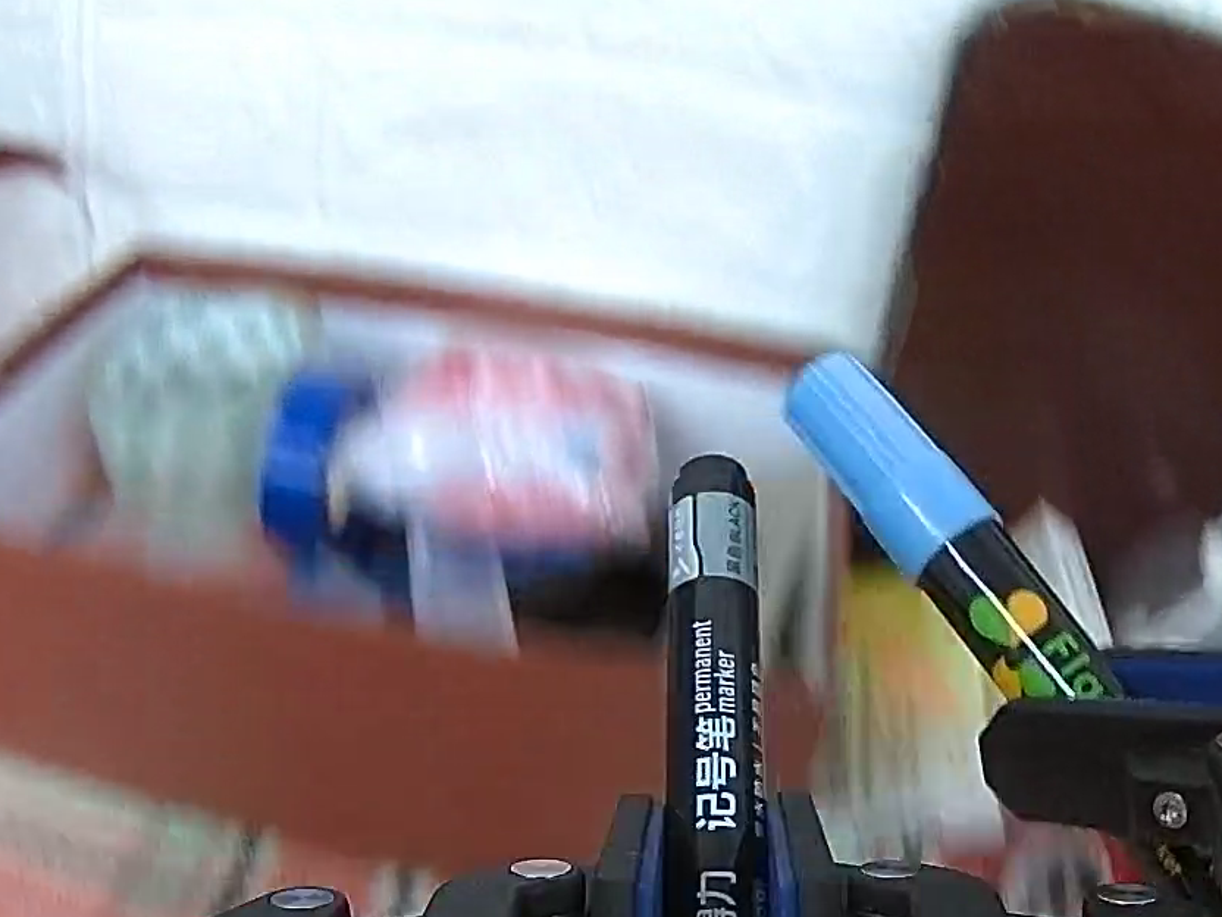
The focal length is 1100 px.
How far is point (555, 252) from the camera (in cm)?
38.2
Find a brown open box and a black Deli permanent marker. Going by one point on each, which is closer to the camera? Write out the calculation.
Brown open box: pixel (312, 695), depth ≈ 26.1 cm
Black Deli permanent marker: pixel (714, 711), depth ≈ 15.3 cm
Depths: 15.3 < 26.1
Answer: black Deli permanent marker
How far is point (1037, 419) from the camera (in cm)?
38.0
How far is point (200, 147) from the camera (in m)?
0.364
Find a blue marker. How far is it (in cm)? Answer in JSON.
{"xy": [936, 532], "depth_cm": 17.0}
